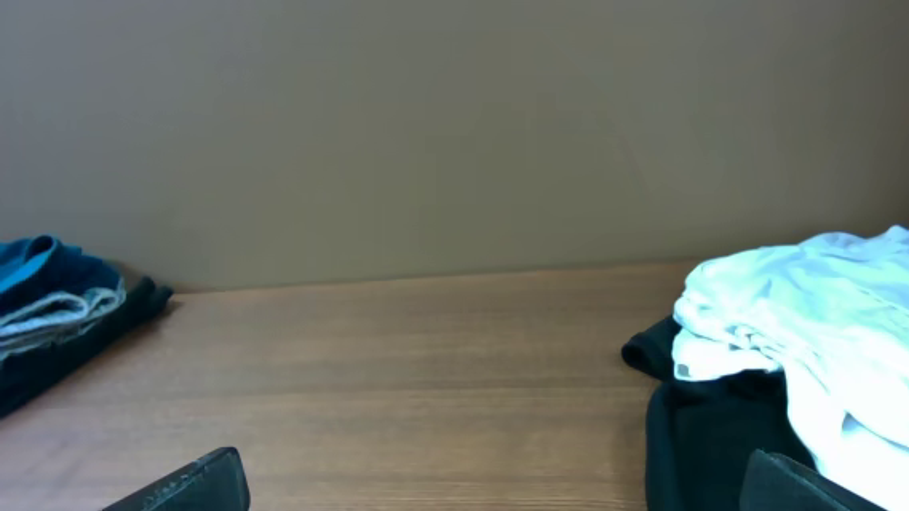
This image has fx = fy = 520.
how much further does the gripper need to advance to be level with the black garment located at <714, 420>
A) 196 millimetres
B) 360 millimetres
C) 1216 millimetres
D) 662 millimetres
A)

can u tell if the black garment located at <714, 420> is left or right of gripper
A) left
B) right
B)

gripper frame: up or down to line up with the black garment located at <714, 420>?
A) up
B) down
B)

